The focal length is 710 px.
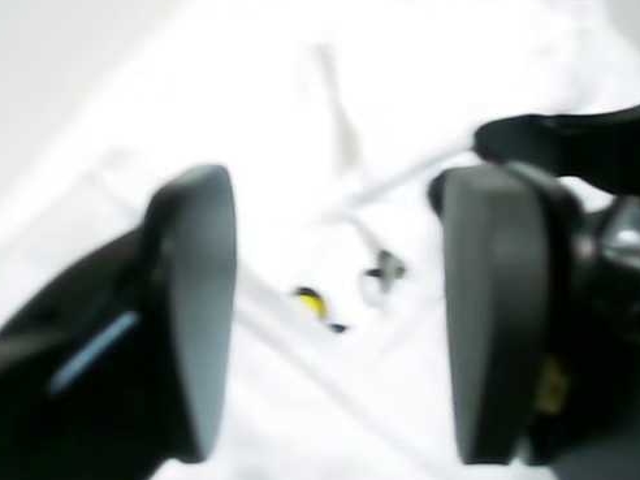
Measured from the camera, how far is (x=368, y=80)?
28.9cm

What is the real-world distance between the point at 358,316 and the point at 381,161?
2.44 inches

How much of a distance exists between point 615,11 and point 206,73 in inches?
9.90

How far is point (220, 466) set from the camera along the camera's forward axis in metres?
0.227

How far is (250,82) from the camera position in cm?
27.1

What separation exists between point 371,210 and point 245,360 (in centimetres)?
7.7

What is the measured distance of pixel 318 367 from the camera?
0.818 ft

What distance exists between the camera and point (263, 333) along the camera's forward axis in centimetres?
24.5

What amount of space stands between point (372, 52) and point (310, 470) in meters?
0.169

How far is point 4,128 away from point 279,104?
3.78 inches

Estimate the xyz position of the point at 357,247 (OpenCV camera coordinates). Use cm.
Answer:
(1.4, 0.3, 27.0)

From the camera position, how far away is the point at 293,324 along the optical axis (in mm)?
250

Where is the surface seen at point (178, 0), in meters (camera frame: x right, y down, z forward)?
(-0.053, -0.090, 0.270)

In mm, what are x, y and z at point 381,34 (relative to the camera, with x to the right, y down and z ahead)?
(27, -88, 303)

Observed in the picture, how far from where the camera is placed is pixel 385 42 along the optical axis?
30.2 centimetres

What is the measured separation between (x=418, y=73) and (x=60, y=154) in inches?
5.92

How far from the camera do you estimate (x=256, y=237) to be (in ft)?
0.832

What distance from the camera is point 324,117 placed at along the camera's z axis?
278 millimetres
